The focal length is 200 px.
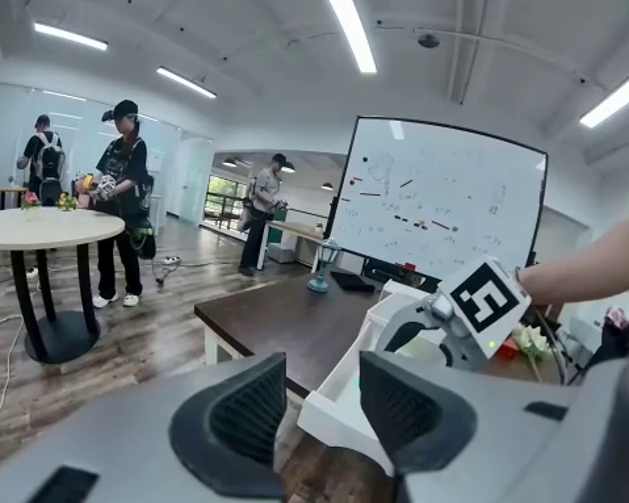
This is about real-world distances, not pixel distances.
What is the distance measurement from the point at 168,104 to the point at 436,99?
16.857 ft

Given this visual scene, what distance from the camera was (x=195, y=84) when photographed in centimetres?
256.3

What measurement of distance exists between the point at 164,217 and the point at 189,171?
1600 millimetres

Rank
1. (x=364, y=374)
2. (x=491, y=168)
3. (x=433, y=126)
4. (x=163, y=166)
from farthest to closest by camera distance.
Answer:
(x=163, y=166) > (x=433, y=126) > (x=491, y=168) > (x=364, y=374)

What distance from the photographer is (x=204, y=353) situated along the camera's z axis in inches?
44.01

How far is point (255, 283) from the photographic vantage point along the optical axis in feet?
8.011

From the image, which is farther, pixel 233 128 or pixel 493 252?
pixel 233 128

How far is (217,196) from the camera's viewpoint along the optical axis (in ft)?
15.368

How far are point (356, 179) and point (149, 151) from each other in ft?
14.465

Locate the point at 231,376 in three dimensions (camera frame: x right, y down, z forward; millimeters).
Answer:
(-33, 50, 68)

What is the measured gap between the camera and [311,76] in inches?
118.97

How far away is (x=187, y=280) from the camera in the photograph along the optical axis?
1997 mm

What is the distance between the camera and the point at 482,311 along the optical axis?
0.495ft

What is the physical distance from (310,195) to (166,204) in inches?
128.29

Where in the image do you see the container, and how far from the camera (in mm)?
[351,395], 265 mm

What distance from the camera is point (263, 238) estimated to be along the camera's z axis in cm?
276.6

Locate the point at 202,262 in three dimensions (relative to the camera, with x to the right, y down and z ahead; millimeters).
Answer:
(-1597, 149, 2630)

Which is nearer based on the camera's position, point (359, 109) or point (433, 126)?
point (433, 126)
